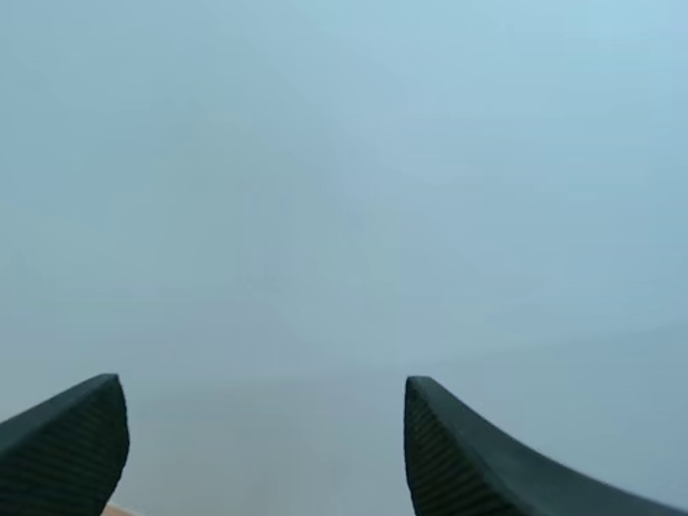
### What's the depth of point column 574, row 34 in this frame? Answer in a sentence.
That's 0.262 metres.

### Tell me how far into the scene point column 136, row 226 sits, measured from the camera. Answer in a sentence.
It's roughly 0.364 metres from the lens.

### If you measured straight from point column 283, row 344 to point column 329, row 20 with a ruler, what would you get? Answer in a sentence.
The distance is about 0.232 metres.

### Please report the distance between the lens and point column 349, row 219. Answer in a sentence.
Its depth is about 0.329 metres.

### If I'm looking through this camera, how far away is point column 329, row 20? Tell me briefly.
0.277 metres.

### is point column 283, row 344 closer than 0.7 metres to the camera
yes

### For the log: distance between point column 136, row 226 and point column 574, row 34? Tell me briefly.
Around 0.306 metres, point to point.

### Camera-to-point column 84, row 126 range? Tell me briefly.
Estimated at 0.333 metres.

